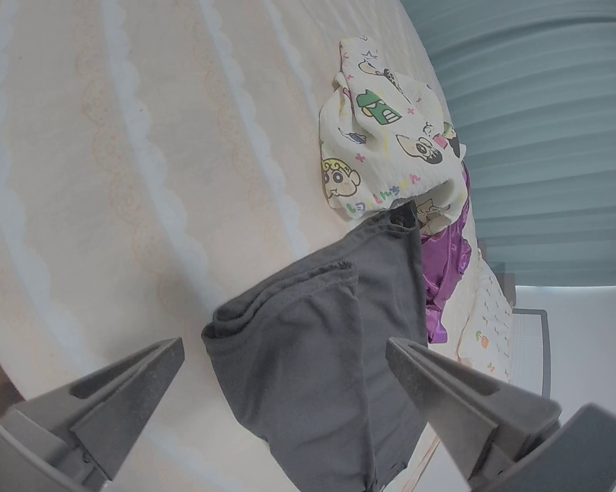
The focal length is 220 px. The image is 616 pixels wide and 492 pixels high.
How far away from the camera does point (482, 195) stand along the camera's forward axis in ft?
4.210

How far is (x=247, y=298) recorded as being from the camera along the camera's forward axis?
0.443ft

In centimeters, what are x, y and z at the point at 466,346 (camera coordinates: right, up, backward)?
(59.1, -37.1, -68.6)

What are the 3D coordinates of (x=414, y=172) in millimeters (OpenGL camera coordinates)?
(91, 61, -172)

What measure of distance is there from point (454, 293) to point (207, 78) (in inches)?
28.87

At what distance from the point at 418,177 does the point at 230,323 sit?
0.600 ft

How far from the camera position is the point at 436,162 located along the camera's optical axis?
173 mm

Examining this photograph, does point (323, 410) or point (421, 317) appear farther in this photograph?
point (421, 317)

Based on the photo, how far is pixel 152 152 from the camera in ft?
0.316

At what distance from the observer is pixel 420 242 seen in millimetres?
302

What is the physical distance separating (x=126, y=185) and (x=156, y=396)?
0.328 ft

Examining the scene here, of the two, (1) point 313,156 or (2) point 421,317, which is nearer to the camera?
(1) point 313,156

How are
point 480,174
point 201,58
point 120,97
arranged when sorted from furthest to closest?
1. point 480,174
2. point 201,58
3. point 120,97

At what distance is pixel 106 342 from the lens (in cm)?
7.8

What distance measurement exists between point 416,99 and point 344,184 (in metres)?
0.190

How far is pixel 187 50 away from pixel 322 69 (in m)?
0.152

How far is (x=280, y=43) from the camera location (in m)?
0.163

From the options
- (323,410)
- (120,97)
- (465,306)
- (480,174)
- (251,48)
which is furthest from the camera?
(480,174)

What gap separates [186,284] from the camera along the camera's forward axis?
111mm

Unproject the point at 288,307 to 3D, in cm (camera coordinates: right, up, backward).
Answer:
(-1.3, -4.4, -15.3)

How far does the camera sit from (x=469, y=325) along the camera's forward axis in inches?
29.23

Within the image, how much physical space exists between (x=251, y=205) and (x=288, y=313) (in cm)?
8.0

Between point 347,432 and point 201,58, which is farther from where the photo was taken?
point 347,432
